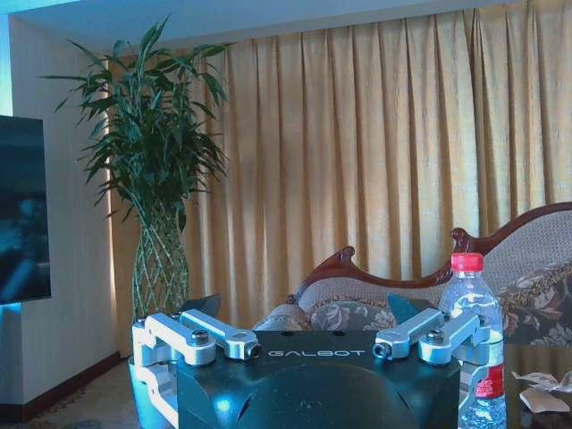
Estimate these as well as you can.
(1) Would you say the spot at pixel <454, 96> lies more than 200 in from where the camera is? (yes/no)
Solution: no
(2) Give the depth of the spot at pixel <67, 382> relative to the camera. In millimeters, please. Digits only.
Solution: 2229
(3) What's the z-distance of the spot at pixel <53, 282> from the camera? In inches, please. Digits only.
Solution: 85.9
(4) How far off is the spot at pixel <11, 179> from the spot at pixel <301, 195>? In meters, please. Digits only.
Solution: 1.654
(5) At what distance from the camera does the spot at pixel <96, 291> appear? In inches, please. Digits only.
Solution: 99.7
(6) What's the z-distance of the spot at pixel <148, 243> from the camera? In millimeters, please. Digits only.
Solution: 1899
